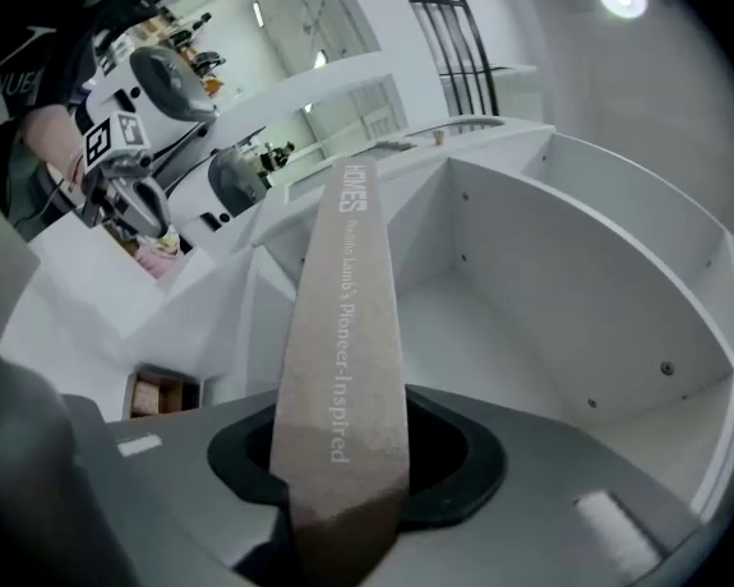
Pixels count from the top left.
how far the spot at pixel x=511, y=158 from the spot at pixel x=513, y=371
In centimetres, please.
Straight line: 38.4 cm.
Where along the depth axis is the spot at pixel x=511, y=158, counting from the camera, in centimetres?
Somewhere near 27.4 cm.
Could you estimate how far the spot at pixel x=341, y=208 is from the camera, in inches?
The depth is 4.6 in.
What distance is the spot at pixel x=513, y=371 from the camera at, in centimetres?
The camera is 25.9 cm from the spot at pixel x=513, y=371.
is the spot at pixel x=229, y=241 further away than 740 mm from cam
nope
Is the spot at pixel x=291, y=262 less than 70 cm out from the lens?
yep
